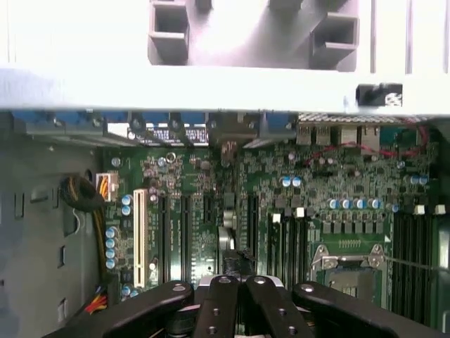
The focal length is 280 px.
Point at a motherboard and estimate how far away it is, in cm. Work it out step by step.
Location: (313, 203)
Edge pixels: (106, 217), (403, 217)
Span in the image = 403 - 106 = 297 px
Actual span: about 28.1 cm
Distance from the camera = focal length * actual span / span in the image = 280 * 28.1 / 297 = 26.5 cm
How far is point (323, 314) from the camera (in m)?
0.094
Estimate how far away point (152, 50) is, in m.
0.259
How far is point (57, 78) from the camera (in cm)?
10.3
